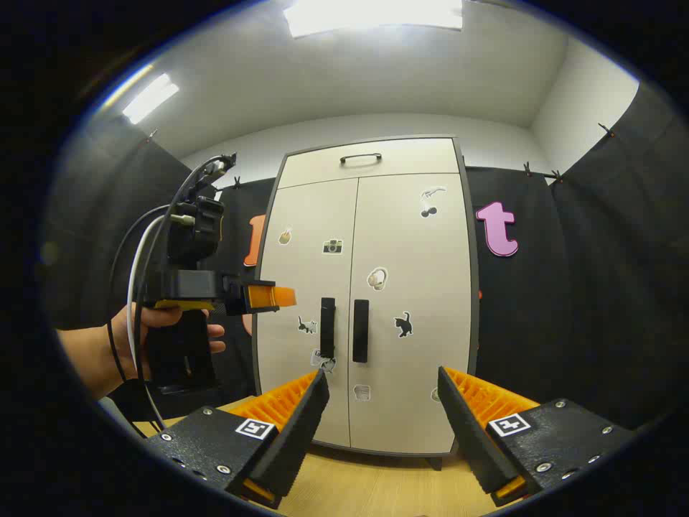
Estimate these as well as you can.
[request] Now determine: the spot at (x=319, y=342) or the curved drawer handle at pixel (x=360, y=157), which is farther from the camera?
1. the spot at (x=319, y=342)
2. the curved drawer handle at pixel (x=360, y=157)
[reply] 2
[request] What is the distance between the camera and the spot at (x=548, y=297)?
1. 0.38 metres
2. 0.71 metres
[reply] 2
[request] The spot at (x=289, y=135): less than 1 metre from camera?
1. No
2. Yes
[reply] 1
